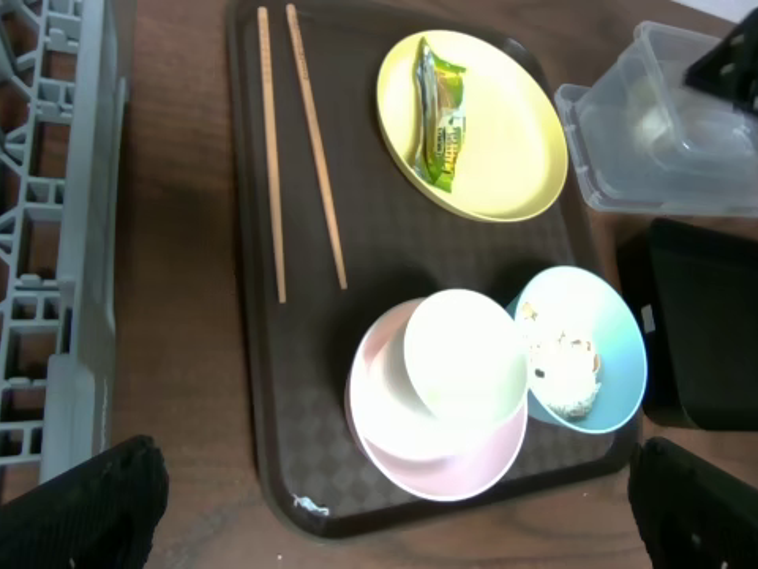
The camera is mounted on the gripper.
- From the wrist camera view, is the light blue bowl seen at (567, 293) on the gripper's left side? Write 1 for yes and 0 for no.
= 0
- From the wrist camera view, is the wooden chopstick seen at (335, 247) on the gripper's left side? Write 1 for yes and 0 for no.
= 1
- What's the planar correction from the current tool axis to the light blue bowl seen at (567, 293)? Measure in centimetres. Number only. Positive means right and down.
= [13.7, 11.2]
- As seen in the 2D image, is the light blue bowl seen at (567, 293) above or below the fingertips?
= above
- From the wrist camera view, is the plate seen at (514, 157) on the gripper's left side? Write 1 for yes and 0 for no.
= 0
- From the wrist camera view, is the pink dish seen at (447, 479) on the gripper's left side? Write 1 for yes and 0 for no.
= 0
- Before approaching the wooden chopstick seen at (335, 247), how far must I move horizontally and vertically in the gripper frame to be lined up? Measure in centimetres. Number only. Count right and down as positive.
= [-4.1, 6.1]
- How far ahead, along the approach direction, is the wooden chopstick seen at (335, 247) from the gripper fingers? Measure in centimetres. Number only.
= 26.3
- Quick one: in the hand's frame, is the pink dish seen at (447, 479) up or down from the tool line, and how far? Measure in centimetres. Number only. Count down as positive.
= 16.6
